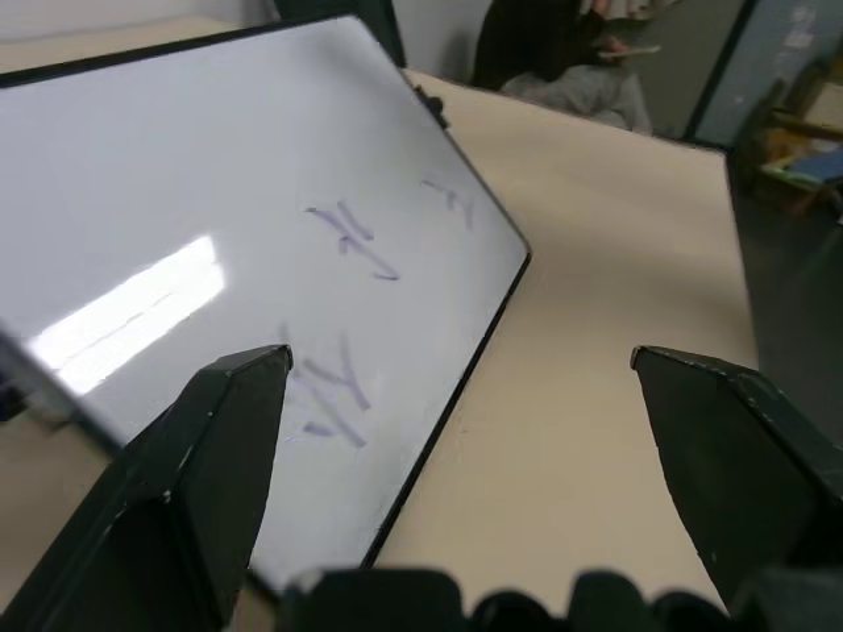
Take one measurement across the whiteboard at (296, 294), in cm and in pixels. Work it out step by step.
Actual size ≈ 19.0 cm
Endpoints: (83, 72), (431, 435)
Size in the image = √((431 − 83)² + (435 − 72)²) = 503 px
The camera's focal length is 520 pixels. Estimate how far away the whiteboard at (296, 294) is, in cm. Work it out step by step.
Distance = focal length × actual size / size in the image = 520 × 19.0 / 503 = 19.6 cm
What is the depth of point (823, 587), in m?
0.05
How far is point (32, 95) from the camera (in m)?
0.16
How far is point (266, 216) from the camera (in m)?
0.21
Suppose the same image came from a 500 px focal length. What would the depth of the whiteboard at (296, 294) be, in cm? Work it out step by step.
Distance = focal length × actual size / size in the image = 500 × 19.0 / 503 = 18.9 cm
